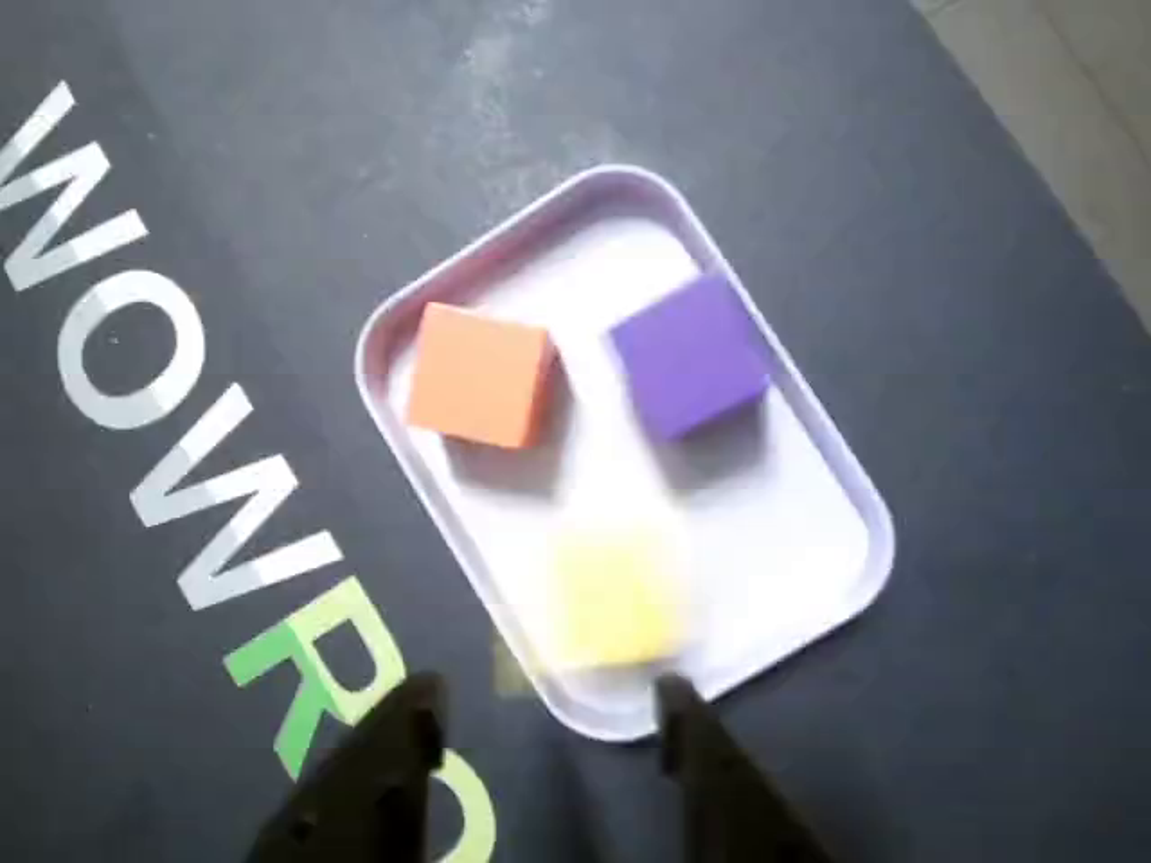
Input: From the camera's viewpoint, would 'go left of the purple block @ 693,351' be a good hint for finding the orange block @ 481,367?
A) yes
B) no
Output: A)
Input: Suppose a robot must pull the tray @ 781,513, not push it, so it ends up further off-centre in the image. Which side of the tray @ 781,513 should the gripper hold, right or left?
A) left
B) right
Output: B)
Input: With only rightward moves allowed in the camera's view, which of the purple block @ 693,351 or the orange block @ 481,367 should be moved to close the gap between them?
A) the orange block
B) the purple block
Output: A)
